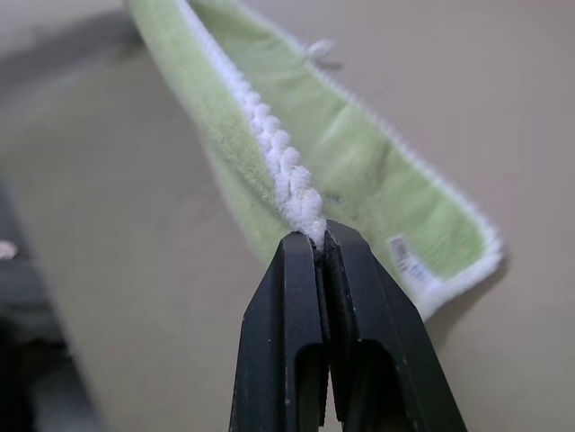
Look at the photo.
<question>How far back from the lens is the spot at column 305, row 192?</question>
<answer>9.7 centimeters</answer>
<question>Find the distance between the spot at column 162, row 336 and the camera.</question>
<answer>17.1 centimeters</answer>
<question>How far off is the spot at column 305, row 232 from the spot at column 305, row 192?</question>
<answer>1.3 centimeters</answer>
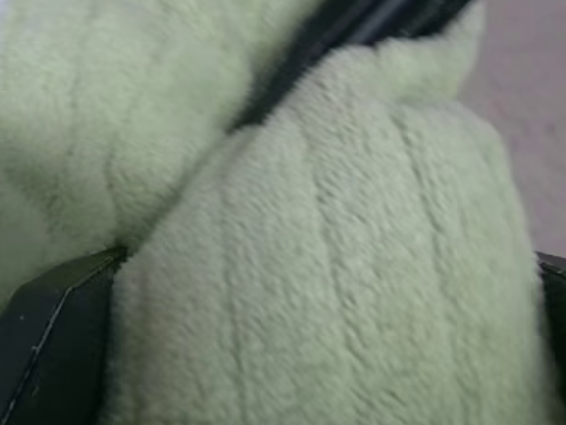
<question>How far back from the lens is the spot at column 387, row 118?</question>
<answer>8.4 centimeters</answer>
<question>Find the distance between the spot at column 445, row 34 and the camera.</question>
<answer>11.8 centimeters</answer>
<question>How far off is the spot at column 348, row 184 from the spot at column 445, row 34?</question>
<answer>5.6 centimeters</answer>
